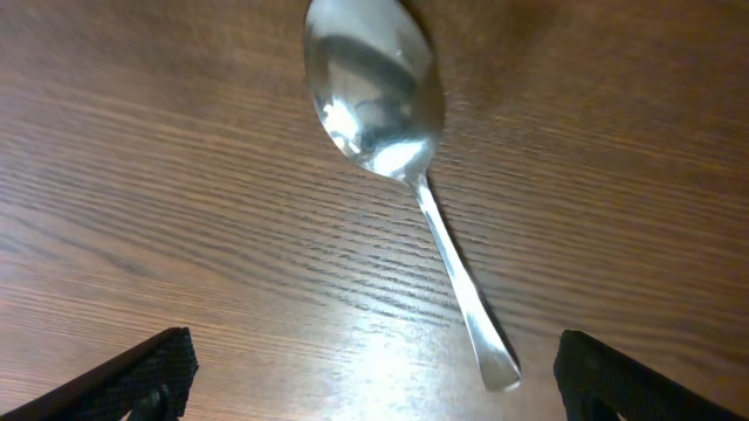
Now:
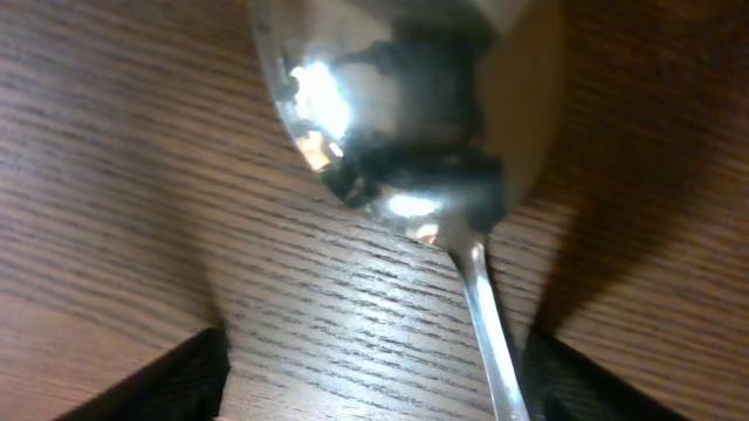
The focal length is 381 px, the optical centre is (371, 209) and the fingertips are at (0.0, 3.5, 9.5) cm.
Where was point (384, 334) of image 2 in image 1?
[384, 255]
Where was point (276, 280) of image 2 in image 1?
[318, 224]
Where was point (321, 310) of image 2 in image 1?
[346, 243]
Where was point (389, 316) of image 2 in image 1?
[386, 243]
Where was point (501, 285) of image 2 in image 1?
[446, 213]
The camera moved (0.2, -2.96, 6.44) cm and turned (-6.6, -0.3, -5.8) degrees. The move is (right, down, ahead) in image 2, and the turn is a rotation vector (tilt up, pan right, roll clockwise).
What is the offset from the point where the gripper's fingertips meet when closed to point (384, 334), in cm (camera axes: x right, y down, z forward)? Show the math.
Same point in image 1: (384, 255)
Lens distortion: small
Corrected for the turn = (384, 255) rotated by (6.6, 0.3, 5.8) degrees = (383, 212)
Parallax in y = 212 - 334 = -122 px
Pixels from centre = 212 - 209 = 3 px
Depth = (focal length · move down - pixels from centre · move ahead) / parallax = (381 · (-2.96) - 3 · 6.44) / (-122) = (-1127.76 - 19.32) / (-122) = -1147.08 / (-122) = 9.4 cm
Right of the camera = (x - centre x) · depth / focal length = (384 - 371) · 9.4 / 381 = 0.3 cm
Down from the camera = (y - centre y) · depth / focal length = (334 - 209) · 9.4 / 381 = 3.1 cm
From the fingertips = (right, down, depth) - fingertips = (0.3, 3.1, 9.4) - (0.0, 3.5, 9.5) = (0.3, -0.4, -0.1) cm
Would the fingertips close on that exact spot? yes
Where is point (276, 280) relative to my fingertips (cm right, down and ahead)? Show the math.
Same point in image 1: (318, 224)
Lens distortion: small
Corrected for the turn = (318, 224) rotated by (6.6, 0.3, 5.8) degrees = (321, 175)
Parallax in y = 175 - 280 = -105 px
Pixels from centre = 175 - 209 = -34 px
Depth = (focal length · move down - pixels from centre · move ahead) / parallax = (381 · (-2.96) - (-34) · 6.44) / (-105) = (-1127.76 - (-218.96)) / (-105) = -908.8 / (-105) = 8.7 cm
Right of the camera = (x - centre x) · depth / focal length = (276 - 371) · 8.7 / 381 = -2.2 cm
Down from the camera = (y - centre y) · depth / focal length = (280 - 209) · 8.7 / 381 = 1.6 cm
From the fingertips = (right, down, depth) - fingertips = (-2.2, 1.6, 8.7) - (0.0, 3.5, 9.5) = (-2.2, -1.9, -0.8) cm
Would the fingertips close on that exact spot? no
